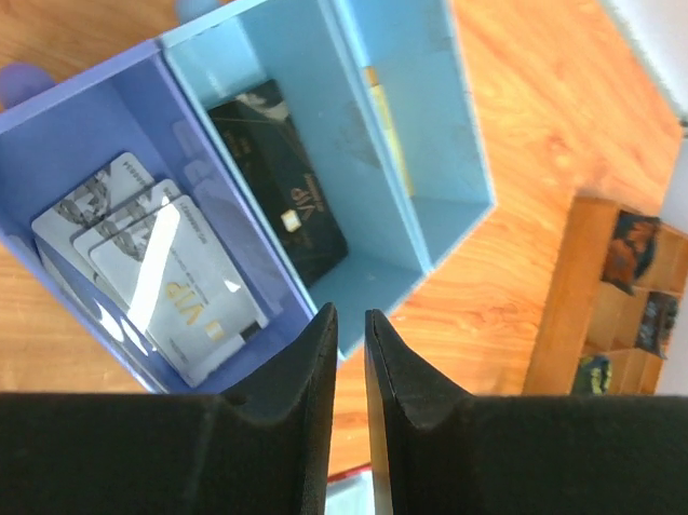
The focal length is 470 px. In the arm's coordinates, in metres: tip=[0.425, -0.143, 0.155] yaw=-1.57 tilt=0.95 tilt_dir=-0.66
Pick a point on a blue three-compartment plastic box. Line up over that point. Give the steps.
Blue three-compartment plastic box: pixel (301, 40)
Where the gripper would land: (194, 260)
Error right in the image ≈ 0.035 m
Error up in the image ≈ 0.107 m
Image right, in the arm's axes = (cos(yaw), sin(yaw)) = (cos(-1.57), sin(-1.57)) = (0.001, -1.000)
Image up, in the arm's axes = (-sin(yaw), cos(yaw)) = (1.000, 0.001)
Move = error right × image right + error up × image up = 0.035 × (0.001, -1.000) + 0.107 × (1.000, 0.001) = (0.107, -0.035) m
New position = tip + move = (0.425, -0.143) + (0.107, -0.035) = (0.532, -0.178) m
Length of the move = √(0.107² + (-0.035)²) = 0.113 m
Lined up before the move (within 0.02 m)? 0.113 ≥ 0.02, so no
